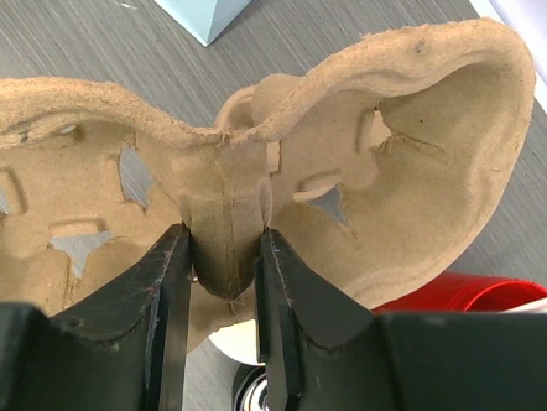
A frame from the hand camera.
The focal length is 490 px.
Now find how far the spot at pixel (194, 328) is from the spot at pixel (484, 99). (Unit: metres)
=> Looks like 0.122 m.
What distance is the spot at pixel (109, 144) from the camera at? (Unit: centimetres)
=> I'd say 15.2 cm.
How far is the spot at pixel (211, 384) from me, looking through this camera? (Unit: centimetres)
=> The spot at pixel (211, 384) sits about 44.9 cm away.
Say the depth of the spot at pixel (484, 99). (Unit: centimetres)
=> Its depth is about 16.4 cm.
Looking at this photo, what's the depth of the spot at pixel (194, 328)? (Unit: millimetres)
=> Depth: 160 mm.
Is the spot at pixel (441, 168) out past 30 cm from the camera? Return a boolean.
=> False
